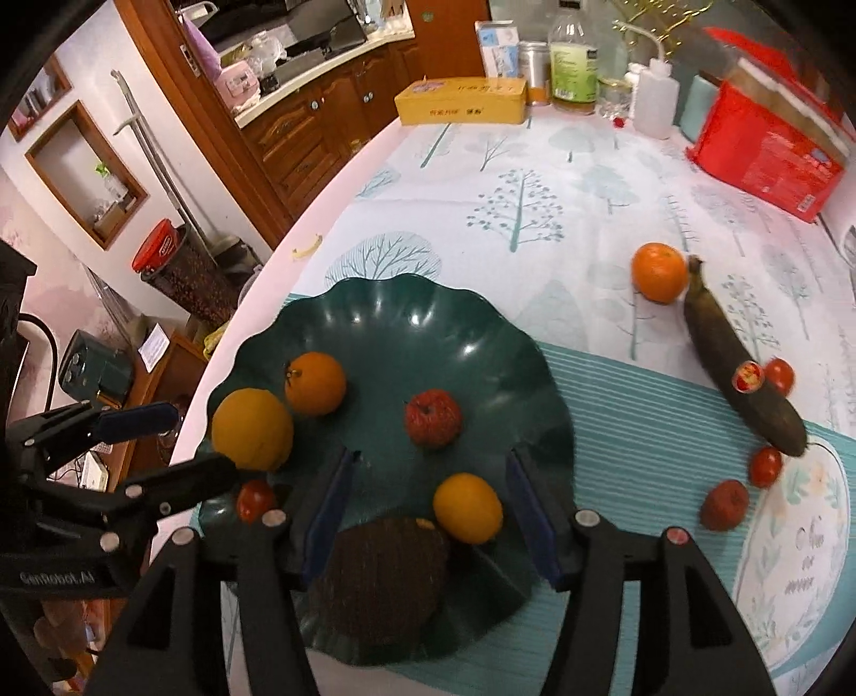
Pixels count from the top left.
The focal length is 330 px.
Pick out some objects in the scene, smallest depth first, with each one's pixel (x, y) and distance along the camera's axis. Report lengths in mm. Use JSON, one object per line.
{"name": "dark brown round object", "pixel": [383, 579], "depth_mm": 113}
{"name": "yellow orange fruit", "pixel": [465, 506], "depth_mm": 141}
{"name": "wrinkled red fruit", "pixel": [433, 419], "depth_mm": 163}
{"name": "yellow orange fruit", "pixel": [253, 428], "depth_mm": 166}
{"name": "red cherry tomato", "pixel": [255, 497], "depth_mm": 166}
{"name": "yellow orange fruit", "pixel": [659, 273], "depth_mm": 174}
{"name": "yellow orange fruit", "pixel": [315, 384], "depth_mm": 180}
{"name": "dark green scalloped plate", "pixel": [396, 339], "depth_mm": 210}
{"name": "yellow cardboard box", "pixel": [479, 100], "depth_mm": 323}

